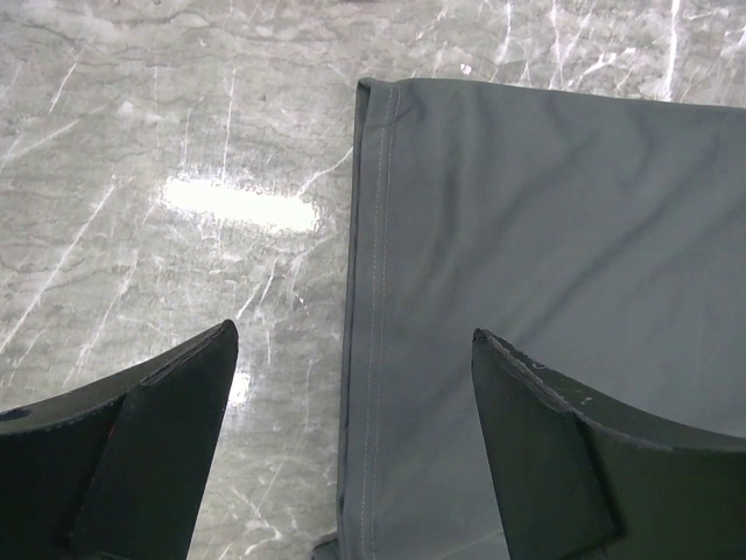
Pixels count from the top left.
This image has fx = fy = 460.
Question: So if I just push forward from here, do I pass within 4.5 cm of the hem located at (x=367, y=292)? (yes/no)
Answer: no

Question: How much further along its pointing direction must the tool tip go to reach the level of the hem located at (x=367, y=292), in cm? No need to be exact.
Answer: 10 cm

